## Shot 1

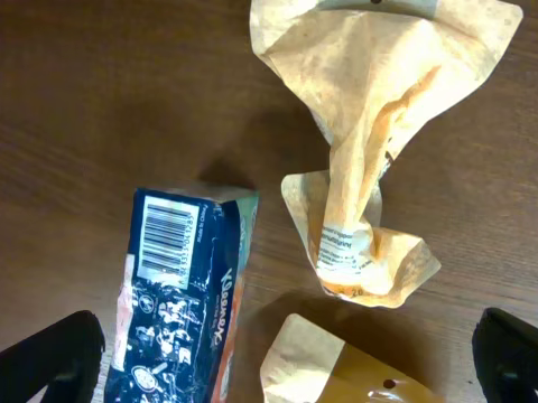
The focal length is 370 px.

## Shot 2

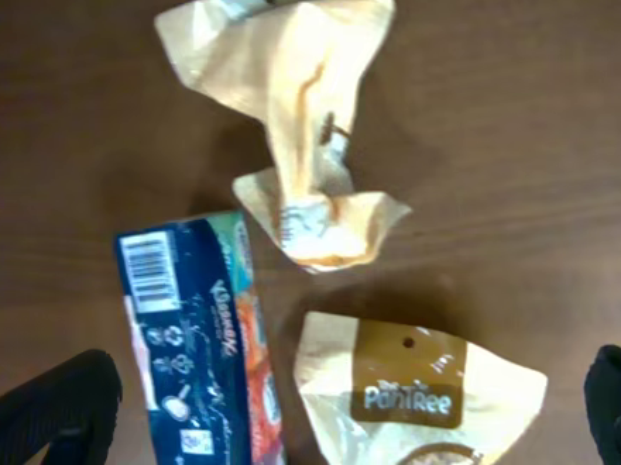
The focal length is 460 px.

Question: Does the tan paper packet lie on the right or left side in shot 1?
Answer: right

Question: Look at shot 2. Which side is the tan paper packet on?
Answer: right

